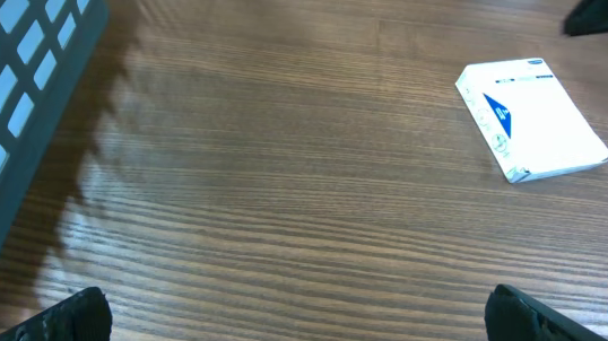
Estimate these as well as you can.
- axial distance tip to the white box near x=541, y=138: 20 cm
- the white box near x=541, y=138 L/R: right
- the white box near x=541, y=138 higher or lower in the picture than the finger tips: higher
